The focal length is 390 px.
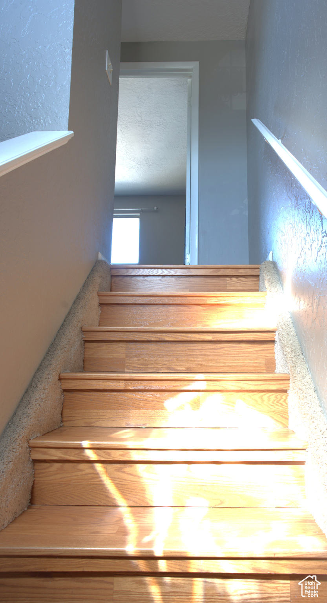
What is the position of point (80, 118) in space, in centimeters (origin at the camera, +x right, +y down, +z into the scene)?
(-35, -77, 165)

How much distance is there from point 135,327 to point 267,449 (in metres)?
0.73

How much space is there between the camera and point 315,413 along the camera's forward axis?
1055mm

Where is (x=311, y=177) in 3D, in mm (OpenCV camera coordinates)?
(424, -355, 1129)

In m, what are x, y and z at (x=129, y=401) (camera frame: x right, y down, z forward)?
(-0.11, 0.33, 1.31)

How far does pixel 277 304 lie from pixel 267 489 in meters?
0.79

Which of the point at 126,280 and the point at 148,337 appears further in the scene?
the point at 126,280

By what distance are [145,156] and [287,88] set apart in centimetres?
442

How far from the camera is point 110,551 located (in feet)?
2.69

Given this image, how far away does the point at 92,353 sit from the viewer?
157cm

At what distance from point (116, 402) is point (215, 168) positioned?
2.49 metres

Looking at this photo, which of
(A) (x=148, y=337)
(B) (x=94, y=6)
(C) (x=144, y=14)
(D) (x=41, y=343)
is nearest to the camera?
(D) (x=41, y=343)

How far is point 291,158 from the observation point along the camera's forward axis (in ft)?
4.36

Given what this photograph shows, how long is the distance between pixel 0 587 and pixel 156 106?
4676 mm

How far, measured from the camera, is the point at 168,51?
11.1 feet

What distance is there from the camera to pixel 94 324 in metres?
1.75

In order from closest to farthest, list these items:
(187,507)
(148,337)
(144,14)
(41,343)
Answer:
1. (187,507)
2. (41,343)
3. (148,337)
4. (144,14)

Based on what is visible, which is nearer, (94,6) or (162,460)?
(162,460)

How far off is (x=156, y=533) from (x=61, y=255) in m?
0.98

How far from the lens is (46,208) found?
4.29 feet

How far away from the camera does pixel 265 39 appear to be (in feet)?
7.38

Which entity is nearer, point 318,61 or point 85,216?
point 318,61

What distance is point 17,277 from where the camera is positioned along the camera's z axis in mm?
1106
